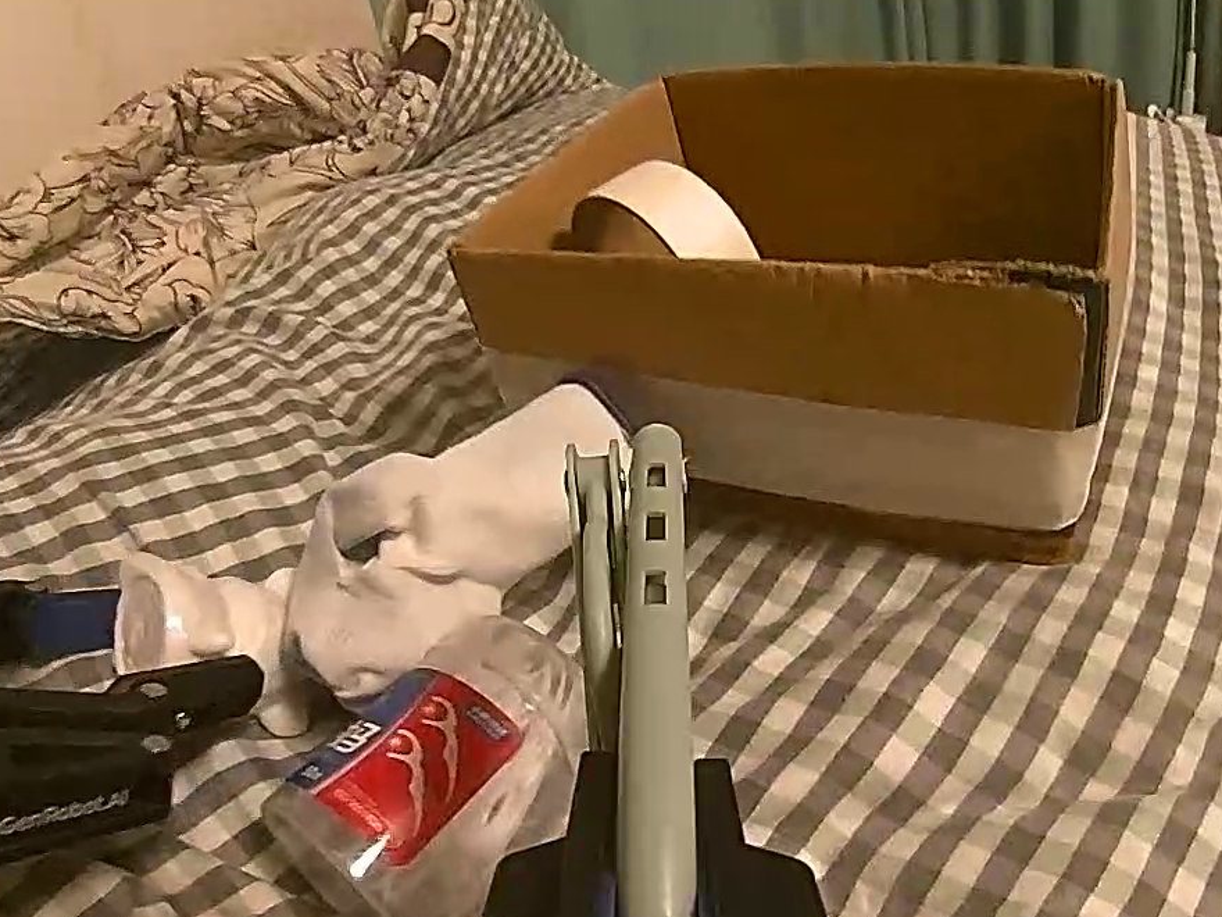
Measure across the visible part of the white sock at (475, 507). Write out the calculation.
True size ≈ 12.0 cm
Opposite edges: (289, 631), (612, 417)
Size in pixels = √((612 − 289)² + (631 − 417)²) = 387 px
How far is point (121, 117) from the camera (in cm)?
55.9
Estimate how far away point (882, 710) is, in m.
0.227
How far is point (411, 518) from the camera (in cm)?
24.0
